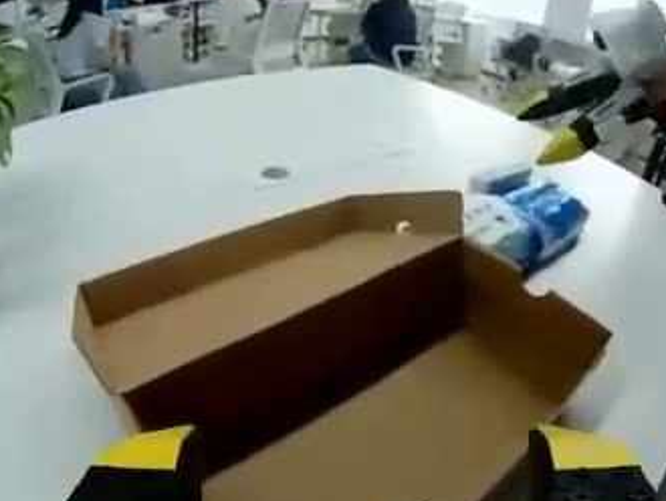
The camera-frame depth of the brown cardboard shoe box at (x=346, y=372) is 325 mm.
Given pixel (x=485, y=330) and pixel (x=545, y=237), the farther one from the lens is pixel (x=545, y=237).
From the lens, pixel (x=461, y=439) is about 284 mm away.
